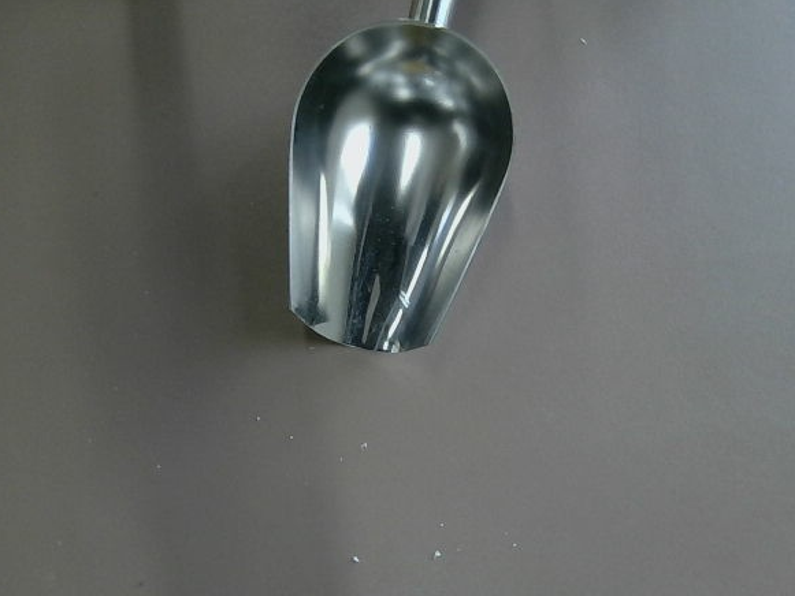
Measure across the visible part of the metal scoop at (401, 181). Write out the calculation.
Actual size ≈ 14.4 cm
Opposite edges: (401, 21), (401, 350)
Size in the image = 350 − 21 = 329 px
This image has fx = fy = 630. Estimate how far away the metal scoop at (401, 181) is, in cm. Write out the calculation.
Distance from the camera = focal length × actual size ÷ size in the image = 630 × 14.4 ÷ 329 = 27.6 cm
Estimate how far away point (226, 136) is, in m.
0.315
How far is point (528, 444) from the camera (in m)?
0.310
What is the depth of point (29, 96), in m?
0.315
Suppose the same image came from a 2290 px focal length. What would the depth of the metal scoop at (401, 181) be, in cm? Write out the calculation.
Distance from the camera = focal length × actual size ÷ size in the image = 2290 × 14.4 ÷ 329 = 100.2 cm
